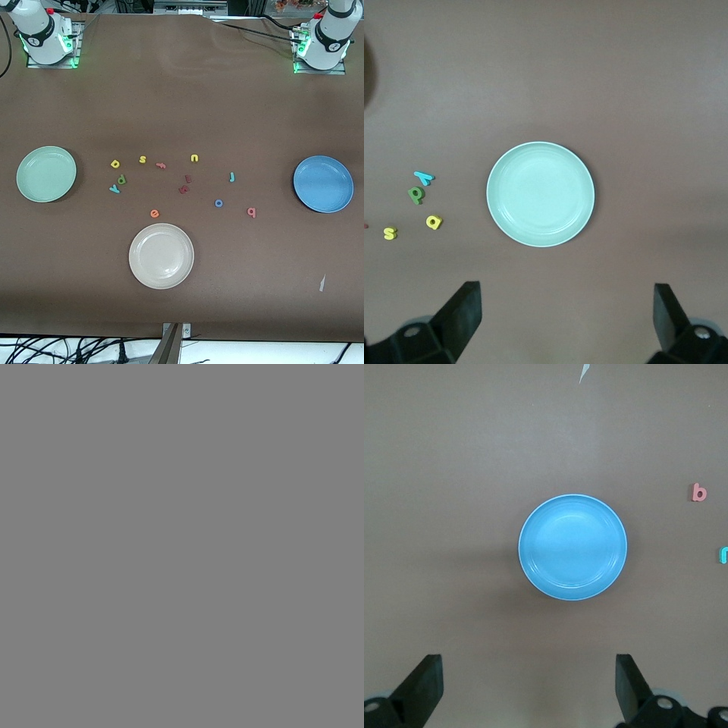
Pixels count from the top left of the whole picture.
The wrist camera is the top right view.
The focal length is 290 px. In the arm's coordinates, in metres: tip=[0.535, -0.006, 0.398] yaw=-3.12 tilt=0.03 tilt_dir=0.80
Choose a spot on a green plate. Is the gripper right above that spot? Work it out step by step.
Green plate: pixel (539, 194)
Where the gripper would land: (587, 186)
Gap right in the image ~ -0.091 m
Gap up in the image ~ -0.017 m
Image right, in the arm's axes = (cos(yaw), sin(yaw)) = (cos(-3.12), sin(-3.12)) = (-1.000, -0.022)
Image up, in the arm's axes = (-sin(yaw), cos(yaw)) = (0.022, -1.000)
Move = gap right * image right + gap up * image up = -0.091 * (-1.000, -0.022) + (-0.017) * (0.022, -1.000) = (0.091, 0.019) m
Goal = tip + move = (0.535, -0.006) + (0.091, 0.019) = (0.626, 0.013) m
Length of the move = sqrt(0.091**2 + 0.019**2) = 0.093 m
Lined up (within 0.02 m)? 0.093 >= 0.02, so no
